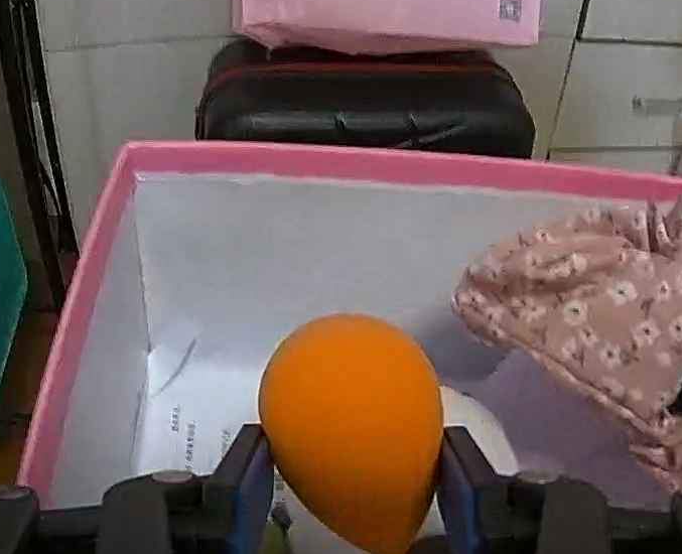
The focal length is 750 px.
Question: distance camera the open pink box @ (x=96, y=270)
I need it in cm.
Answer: 19.5

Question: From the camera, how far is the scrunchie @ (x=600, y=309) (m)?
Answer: 0.168

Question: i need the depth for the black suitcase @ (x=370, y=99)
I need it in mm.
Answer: 755

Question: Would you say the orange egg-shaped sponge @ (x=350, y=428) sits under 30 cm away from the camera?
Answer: Yes.

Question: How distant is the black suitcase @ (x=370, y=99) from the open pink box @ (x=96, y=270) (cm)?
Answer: 59.5

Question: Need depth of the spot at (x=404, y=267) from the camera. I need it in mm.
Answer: 265

